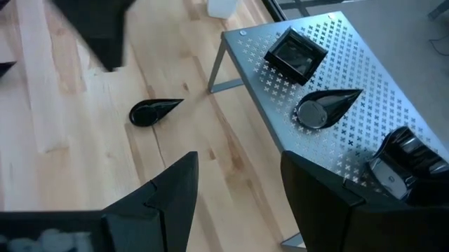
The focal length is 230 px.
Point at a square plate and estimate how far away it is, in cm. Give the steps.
Pixel: (298, 54)
Endpoints: (274, 42), (315, 70)
Apparent span = sqrt((315 - 274)^2 + (70 - 42)^2) = 50 px
Physical span ≈ 6.4 cm
Depth = focal length * physical span / apparent span = 230 * 6.4 / 50 = 29.4 cm
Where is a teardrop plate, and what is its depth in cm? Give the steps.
Pixel: (326, 108)
Endpoints: (293, 112), (350, 107)
Apparent span = sqrt((350 - 293)^2 + (112 - 107)^2) = 57 px
Physical span ≈ 7.1 cm
Depth = focal length * physical span / apparent span = 230 * 7.1 / 57 = 28.6 cm
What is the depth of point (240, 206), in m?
0.382
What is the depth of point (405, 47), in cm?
203.3
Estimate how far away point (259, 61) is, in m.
0.313
